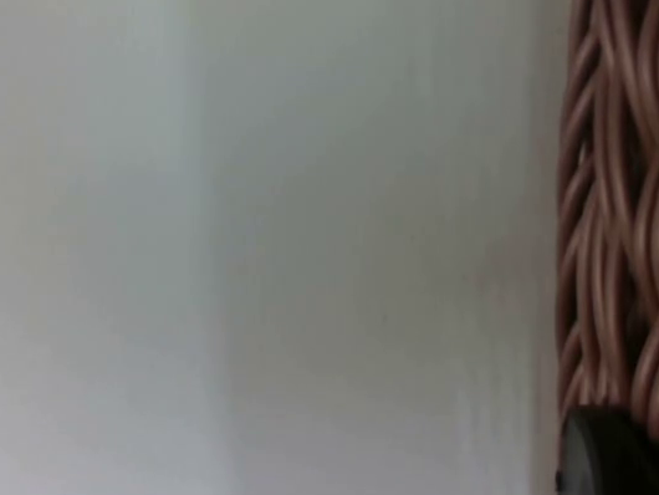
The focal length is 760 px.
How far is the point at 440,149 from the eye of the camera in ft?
0.560

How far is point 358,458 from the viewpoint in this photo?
0.547ft

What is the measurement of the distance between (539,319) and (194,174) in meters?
0.085

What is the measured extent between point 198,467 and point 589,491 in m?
0.081

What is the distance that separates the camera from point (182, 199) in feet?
0.514

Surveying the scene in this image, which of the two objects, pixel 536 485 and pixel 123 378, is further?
pixel 536 485

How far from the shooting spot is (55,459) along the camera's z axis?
15.1 cm

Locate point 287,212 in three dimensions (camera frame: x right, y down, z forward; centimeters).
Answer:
(-0.9, -0.8, 16.2)

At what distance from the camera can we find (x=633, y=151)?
13.0 centimetres

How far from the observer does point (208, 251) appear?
0.519 ft

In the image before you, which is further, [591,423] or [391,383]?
[391,383]

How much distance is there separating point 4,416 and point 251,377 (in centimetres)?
4.8

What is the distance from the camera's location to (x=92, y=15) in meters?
0.152

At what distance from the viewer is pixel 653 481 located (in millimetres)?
115

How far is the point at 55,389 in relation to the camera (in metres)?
0.151

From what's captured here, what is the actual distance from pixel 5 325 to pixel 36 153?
0.033m

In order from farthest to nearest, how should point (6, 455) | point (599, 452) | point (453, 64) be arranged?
point (453, 64)
point (6, 455)
point (599, 452)

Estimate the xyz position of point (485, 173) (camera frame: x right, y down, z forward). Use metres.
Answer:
(0.036, -0.017, 0.173)

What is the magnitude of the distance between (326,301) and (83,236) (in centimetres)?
5.1

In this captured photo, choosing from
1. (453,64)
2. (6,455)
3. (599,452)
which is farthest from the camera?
(453,64)

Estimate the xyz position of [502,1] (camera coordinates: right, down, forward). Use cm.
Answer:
(3.9, -5.6, 17.3)

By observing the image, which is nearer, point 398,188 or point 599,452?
point 599,452

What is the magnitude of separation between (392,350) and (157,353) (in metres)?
0.050
